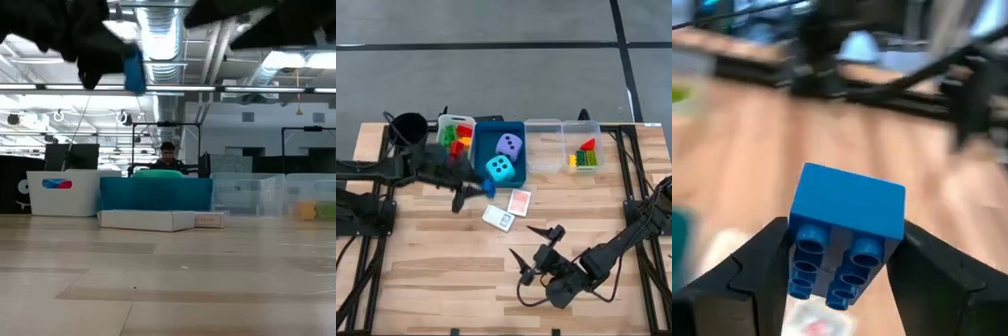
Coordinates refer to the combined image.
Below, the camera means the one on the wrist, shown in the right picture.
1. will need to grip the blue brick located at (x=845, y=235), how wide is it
3.1 cm
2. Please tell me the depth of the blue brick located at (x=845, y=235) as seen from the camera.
8.9 cm
